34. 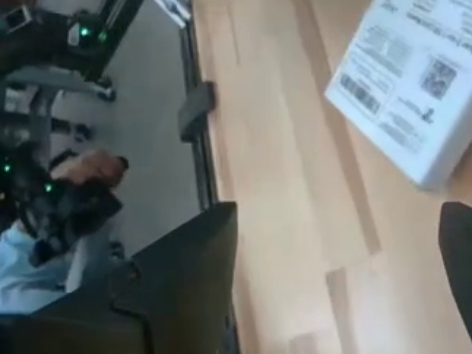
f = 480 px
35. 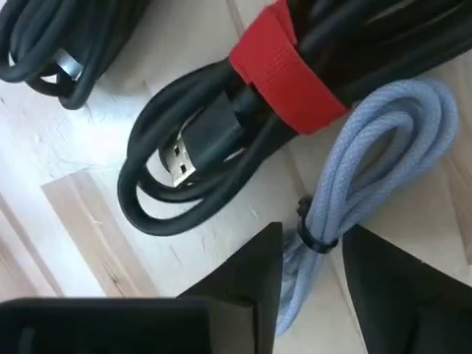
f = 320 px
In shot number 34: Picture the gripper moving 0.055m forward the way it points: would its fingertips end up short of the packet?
Yes.
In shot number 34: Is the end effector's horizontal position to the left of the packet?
Yes.
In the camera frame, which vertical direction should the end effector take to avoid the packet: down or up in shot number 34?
Down.
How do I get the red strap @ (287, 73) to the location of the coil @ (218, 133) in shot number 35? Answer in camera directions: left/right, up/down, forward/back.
0.020m left, 0.013m down, 0.014m forward.
